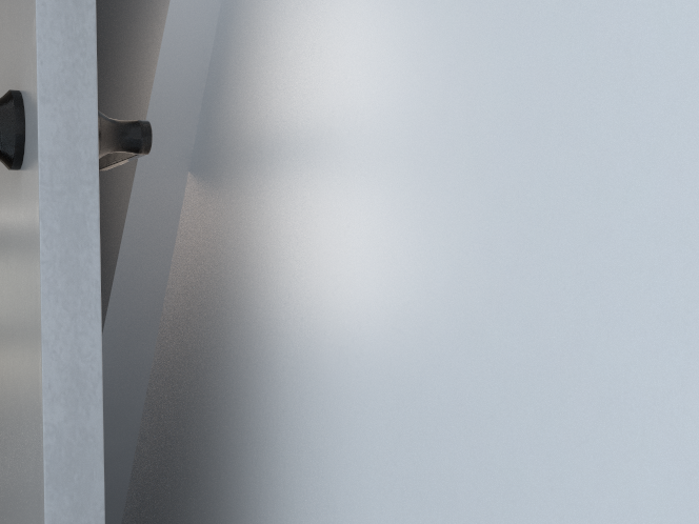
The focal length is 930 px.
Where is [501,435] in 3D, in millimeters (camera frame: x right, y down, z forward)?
(80, 91, 481)

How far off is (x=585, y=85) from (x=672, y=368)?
135 millimetres

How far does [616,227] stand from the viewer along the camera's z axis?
0.40m

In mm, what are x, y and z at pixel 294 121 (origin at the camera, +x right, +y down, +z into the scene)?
(-41, -107, 714)

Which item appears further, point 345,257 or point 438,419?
point 345,257

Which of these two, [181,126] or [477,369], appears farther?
[181,126]

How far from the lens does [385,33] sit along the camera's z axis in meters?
0.58

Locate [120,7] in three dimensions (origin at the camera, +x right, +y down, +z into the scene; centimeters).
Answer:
(-23, -25, 95)

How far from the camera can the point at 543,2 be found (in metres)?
0.44

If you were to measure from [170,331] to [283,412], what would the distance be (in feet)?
1.02

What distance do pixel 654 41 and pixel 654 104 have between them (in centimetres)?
3

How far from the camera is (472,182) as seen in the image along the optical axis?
50 centimetres

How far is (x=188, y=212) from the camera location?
949 mm

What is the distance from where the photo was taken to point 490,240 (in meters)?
0.49

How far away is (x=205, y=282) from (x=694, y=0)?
625mm

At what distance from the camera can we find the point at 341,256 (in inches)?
25.4

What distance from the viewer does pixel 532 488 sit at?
46cm

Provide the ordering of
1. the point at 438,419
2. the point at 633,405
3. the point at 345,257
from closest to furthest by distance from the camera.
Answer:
the point at 633,405
the point at 438,419
the point at 345,257

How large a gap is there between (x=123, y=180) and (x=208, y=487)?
1.03 ft

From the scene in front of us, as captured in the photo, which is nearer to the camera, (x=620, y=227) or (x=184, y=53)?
(x=620, y=227)

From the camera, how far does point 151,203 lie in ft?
3.11

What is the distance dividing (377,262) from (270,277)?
0.18 m

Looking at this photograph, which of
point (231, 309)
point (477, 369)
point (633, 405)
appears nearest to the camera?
point (633, 405)
